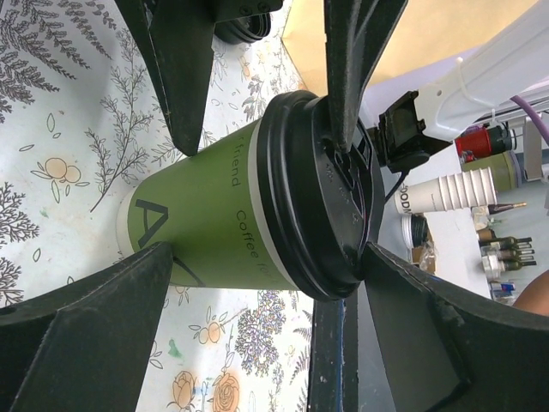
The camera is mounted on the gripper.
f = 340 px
The round black plastic lid at pixel (322, 193) - right of the hand or not? Reply YES or NO.
YES
